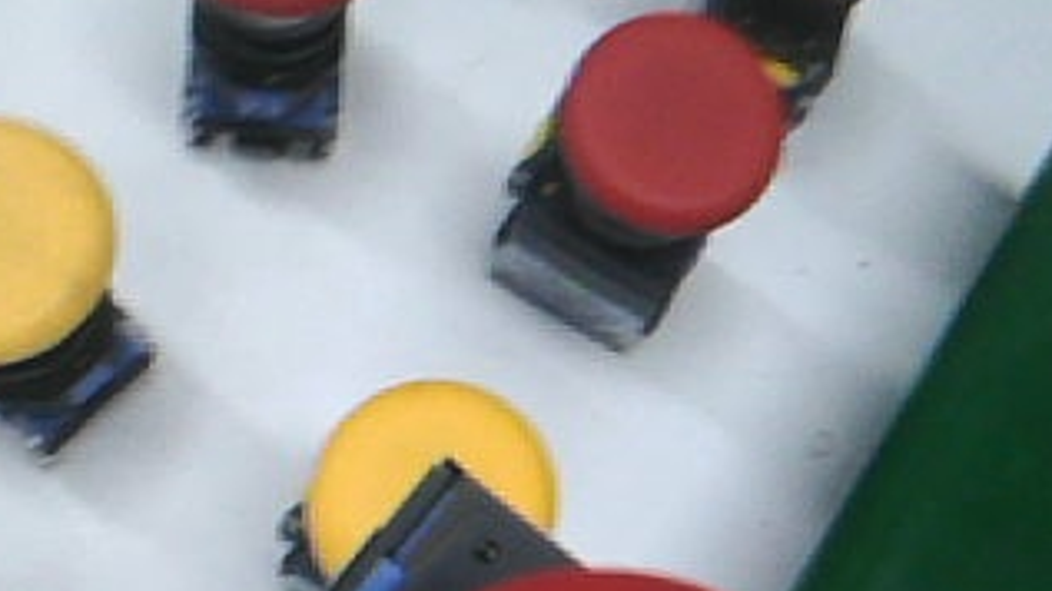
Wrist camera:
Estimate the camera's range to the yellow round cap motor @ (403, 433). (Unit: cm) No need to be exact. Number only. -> 25
